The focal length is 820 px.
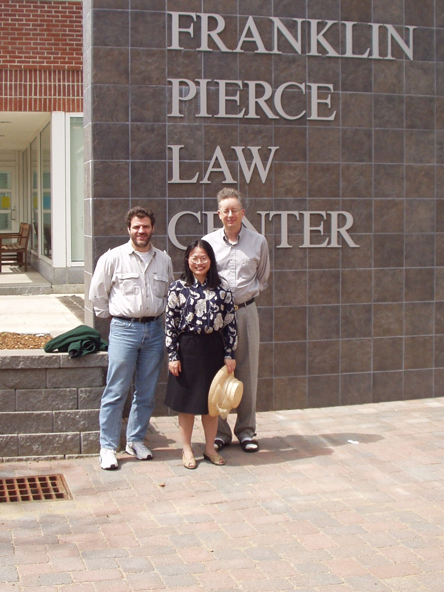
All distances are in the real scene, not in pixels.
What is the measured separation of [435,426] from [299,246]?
1.94 meters

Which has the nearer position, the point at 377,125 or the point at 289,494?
the point at 289,494

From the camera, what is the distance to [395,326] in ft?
25.0

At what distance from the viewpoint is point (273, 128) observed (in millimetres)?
7221

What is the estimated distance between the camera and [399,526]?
4.70 meters

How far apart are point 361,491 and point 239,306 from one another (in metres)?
1.66

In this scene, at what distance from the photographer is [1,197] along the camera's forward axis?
20.6 metres

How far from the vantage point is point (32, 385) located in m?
5.80

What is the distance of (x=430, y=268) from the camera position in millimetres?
7704

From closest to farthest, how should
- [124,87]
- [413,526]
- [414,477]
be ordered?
[413,526] → [414,477] → [124,87]

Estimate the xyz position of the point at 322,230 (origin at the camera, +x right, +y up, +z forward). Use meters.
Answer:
(0.90, 0.59, 7.38)

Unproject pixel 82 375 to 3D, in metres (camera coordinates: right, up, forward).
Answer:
(-1.00, -0.57, 5.88)

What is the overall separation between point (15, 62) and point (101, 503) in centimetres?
997

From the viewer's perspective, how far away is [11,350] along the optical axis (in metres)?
5.92

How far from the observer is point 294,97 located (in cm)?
726

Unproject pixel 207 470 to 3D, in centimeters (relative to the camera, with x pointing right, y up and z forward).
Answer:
(-10, -121, 570)

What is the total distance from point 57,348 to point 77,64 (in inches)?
345

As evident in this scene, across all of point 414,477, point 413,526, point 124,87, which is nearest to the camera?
point 413,526

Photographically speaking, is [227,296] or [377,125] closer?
[227,296]

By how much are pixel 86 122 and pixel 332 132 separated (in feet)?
7.16

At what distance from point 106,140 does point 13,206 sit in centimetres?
1436

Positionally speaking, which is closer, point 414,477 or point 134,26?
point 414,477

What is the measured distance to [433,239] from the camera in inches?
303
